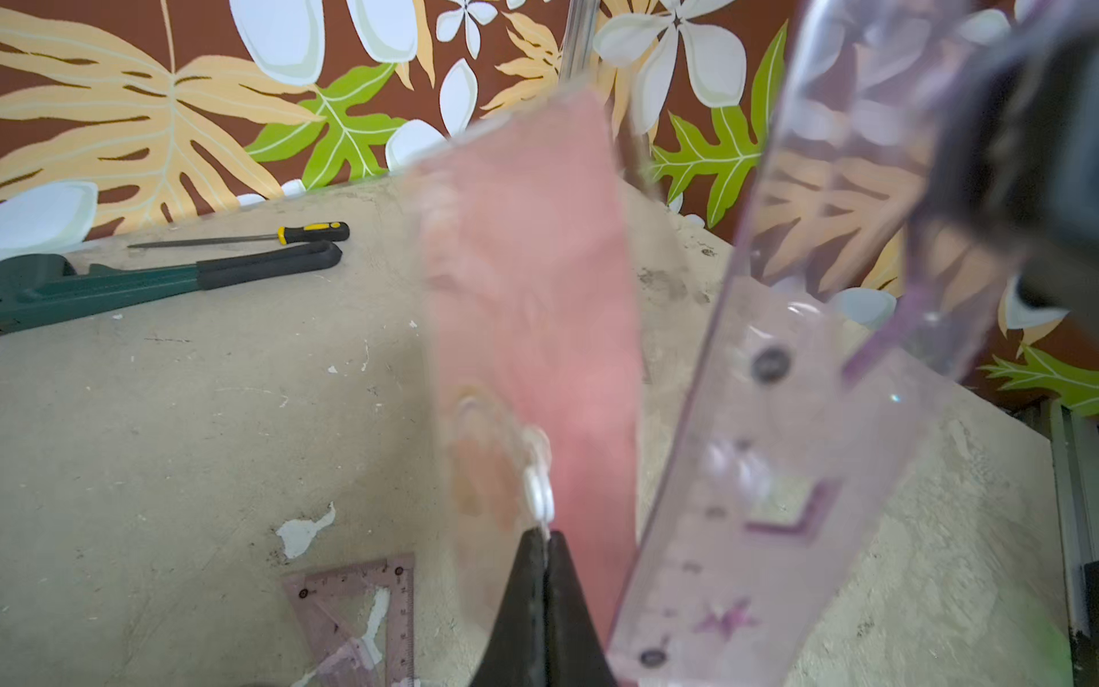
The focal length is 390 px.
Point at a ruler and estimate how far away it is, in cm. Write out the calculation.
Position in the image: (322, 595)
Edges: (299, 620), (413, 620)
Size in pixels = 413 - 299 = 114 px
Real size ≈ 5.6 cm
Depth = focal length * real size / size in pixels = 390 * 5.6 / 114 = 19.2 cm
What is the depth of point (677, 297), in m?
0.427
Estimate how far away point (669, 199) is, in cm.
64.5
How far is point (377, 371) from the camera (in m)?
0.298
